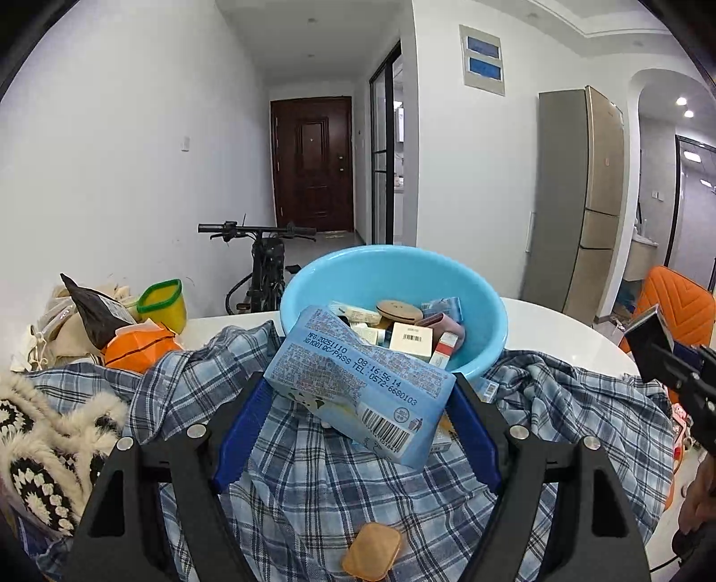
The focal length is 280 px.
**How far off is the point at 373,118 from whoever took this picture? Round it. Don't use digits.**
One hundred two inches

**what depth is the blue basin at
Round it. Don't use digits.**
Fourteen inches

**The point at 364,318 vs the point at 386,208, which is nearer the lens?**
The point at 364,318

